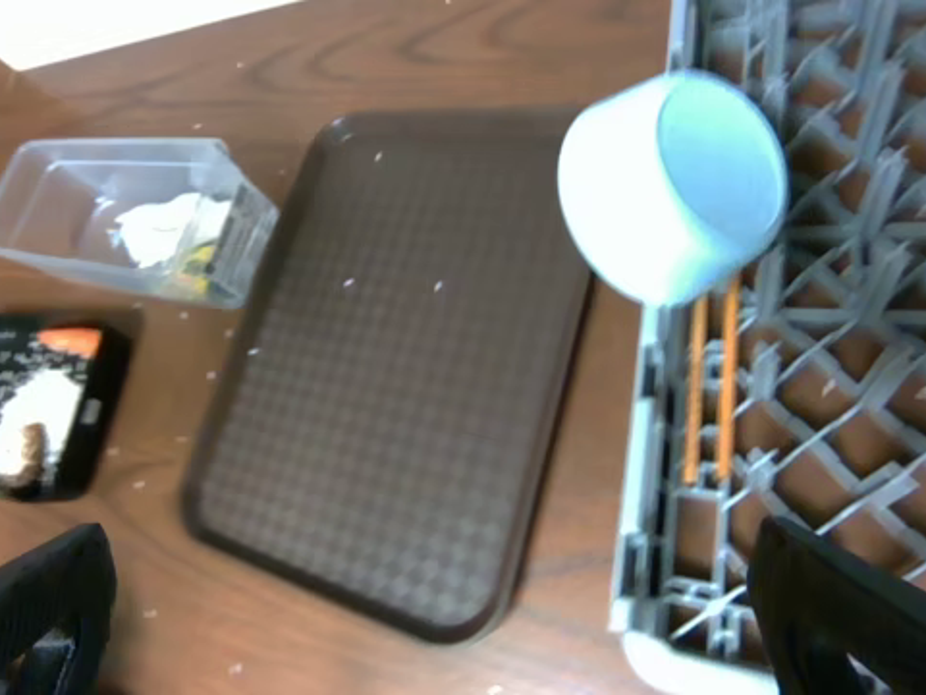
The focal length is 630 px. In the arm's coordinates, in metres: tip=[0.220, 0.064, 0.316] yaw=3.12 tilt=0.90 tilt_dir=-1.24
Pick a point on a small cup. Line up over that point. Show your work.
Small cup: at (672, 161)
Spot straight below the gripper: (631, 598)
Offset right in the image ≈ 0.048 m
Offset up in the image ≈ 0.182 m
Image right, in the arm's axes = (cos(yaw), sin(yaw)) = (cos(3.12), sin(3.12)) = (-1.000, 0.022)
Image up, in the arm's axes = (-sin(yaw), cos(yaw)) = (-0.022, -1.000)
Move = offset right * image right + offset up * image up = 0.048 * (-1.000, 0.022) + 0.182 * (-0.022, -1.000) = (-0.052, -0.181) m
Goal = tip + move = (0.220, 0.064) + (-0.052, -0.181) = (0.168, -0.117) m
Length of the move = sqrt((-0.052)^2 + (-0.181)^2) = 0.188 m
Lined up to begin with (within 0.02 m)? 0.188 >= 0.02, so no
